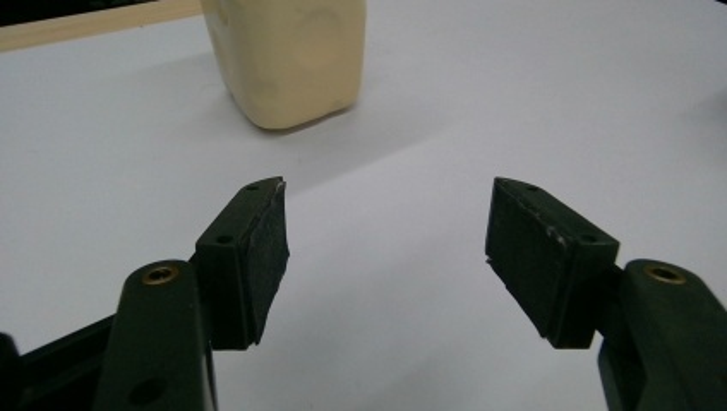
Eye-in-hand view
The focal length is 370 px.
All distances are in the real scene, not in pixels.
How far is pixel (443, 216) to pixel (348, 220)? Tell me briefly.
~2.1 inches

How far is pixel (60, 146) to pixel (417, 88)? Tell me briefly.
~9.8 inches

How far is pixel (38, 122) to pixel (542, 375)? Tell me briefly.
~13.2 inches

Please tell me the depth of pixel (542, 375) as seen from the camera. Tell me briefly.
Approximately 6.3 inches.

